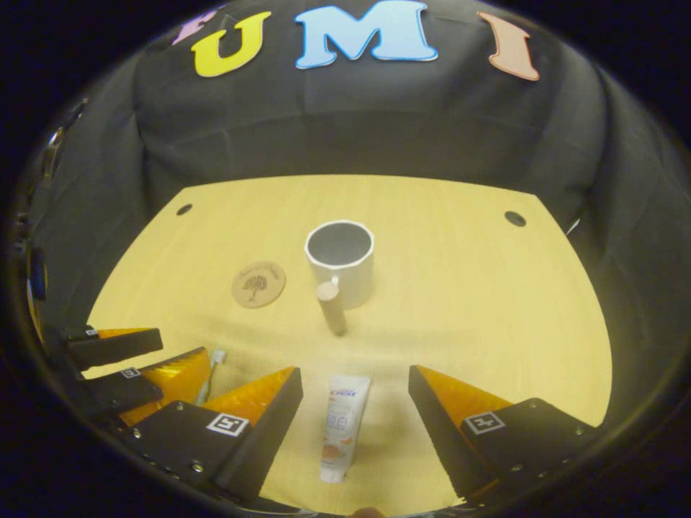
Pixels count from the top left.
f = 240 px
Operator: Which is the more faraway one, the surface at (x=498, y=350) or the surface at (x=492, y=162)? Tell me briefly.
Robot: The surface at (x=492, y=162) is deeper.
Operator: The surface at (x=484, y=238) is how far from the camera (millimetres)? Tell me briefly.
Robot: 347 mm.
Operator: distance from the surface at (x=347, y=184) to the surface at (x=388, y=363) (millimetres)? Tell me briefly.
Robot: About 446 mm.
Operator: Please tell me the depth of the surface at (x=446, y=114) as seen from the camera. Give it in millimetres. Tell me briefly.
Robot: I'd estimate 442 mm.
